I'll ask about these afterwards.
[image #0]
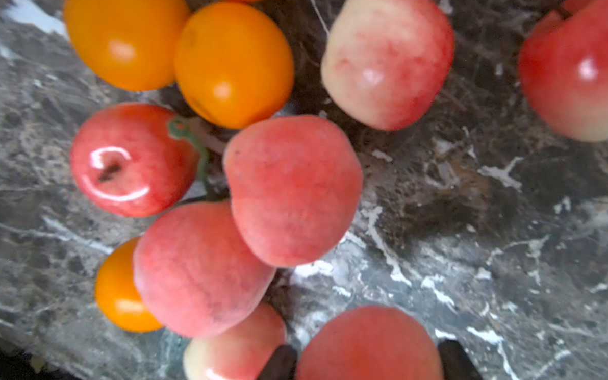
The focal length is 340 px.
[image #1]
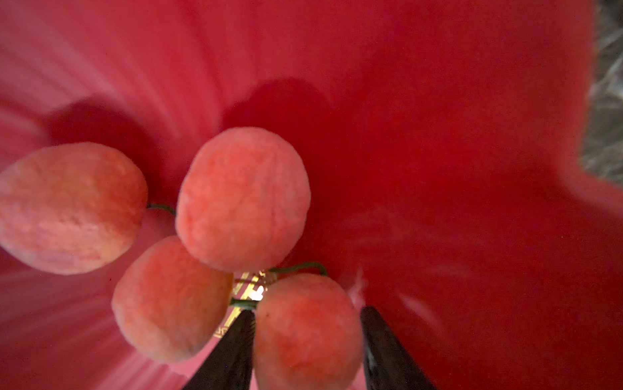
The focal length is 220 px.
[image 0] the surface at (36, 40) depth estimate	14.7 centimetres.
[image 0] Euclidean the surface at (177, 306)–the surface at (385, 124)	7.7 centimetres.
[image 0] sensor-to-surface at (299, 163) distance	8.8 centimetres.
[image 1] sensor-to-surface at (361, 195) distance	7.7 centimetres.
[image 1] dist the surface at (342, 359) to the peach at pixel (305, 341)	1.3 centimetres.
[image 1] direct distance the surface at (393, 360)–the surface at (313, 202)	5.3 centimetres.
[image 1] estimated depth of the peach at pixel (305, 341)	7.6 centimetres.
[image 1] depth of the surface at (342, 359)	7.6 centimetres.
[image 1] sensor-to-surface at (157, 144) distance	8.9 centimetres.
